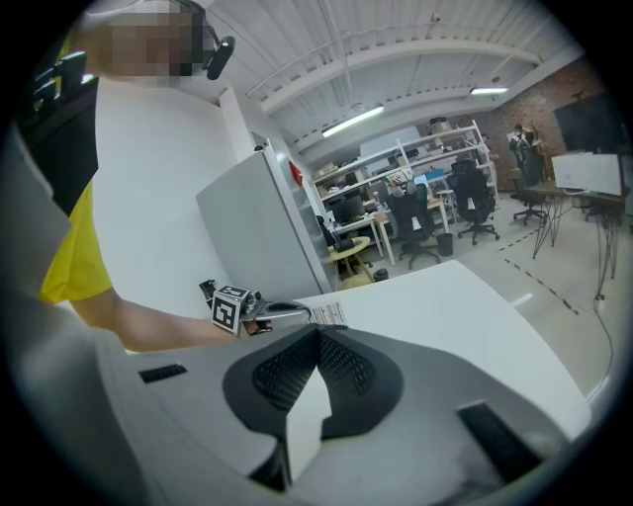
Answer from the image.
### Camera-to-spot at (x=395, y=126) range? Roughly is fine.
2.74 m

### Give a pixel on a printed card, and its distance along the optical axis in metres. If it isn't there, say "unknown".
(x=325, y=315), 0.28 m

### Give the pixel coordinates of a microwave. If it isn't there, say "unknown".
unknown

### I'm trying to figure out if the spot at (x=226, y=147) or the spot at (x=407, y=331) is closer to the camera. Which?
The spot at (x=407, y=331)

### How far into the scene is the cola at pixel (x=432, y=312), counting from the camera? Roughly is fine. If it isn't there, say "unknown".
unknown

